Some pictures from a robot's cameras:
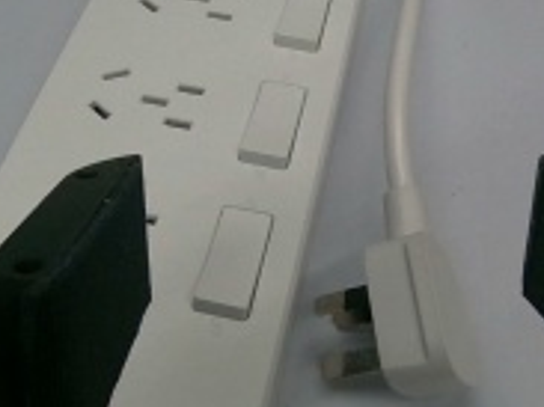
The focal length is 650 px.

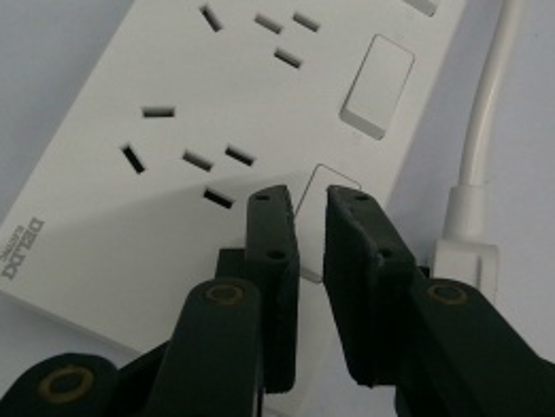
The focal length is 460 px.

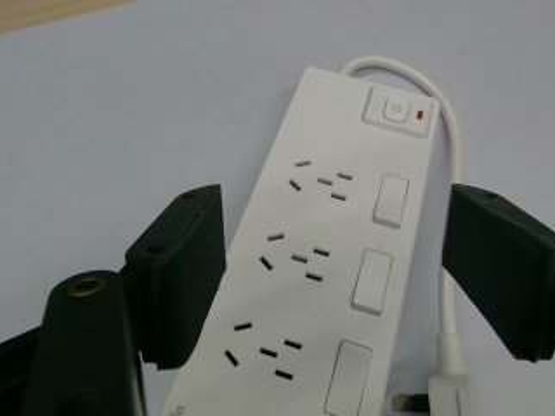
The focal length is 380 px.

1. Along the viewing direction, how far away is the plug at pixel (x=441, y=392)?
about 14.4 centimetres
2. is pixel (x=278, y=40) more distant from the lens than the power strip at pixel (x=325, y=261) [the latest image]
yes
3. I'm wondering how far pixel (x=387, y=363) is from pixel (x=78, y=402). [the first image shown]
about 8.3 centimetres
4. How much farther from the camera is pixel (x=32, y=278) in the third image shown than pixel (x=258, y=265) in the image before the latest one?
13.4 centimetres
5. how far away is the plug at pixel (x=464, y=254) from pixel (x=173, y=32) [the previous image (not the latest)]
about 9.7 centimetres
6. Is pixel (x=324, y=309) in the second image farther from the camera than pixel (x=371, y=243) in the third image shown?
no
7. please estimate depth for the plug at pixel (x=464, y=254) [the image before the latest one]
about 12.2 centimetres
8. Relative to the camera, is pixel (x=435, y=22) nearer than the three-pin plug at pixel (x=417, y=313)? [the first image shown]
no
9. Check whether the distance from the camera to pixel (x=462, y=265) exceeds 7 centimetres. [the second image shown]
yes
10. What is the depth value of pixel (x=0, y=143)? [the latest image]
about 24.9 centimetres
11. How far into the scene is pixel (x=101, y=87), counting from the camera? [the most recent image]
about 26.5 centimetres
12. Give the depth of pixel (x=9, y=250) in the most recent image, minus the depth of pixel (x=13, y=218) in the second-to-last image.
10.9 centimetres
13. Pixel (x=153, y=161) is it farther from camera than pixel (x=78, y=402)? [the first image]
yes
